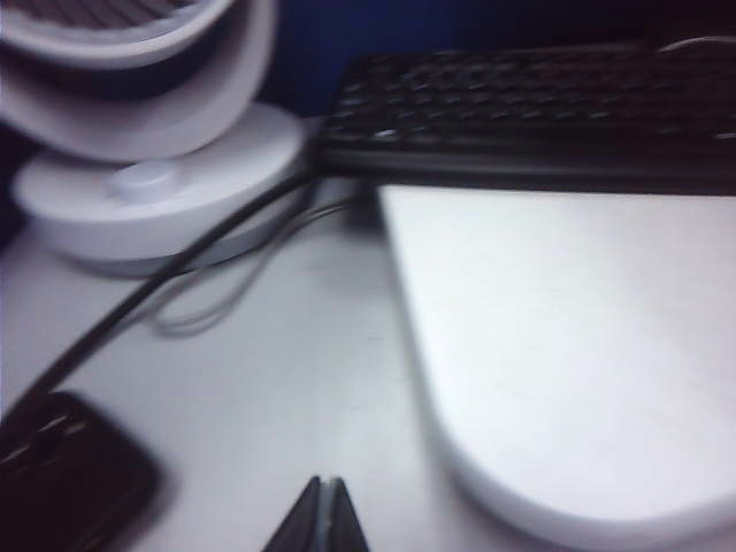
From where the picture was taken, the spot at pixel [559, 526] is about 6.0 inches away.
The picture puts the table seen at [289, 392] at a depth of 10.2 inches.
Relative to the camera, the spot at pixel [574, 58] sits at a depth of 14.1 inches.
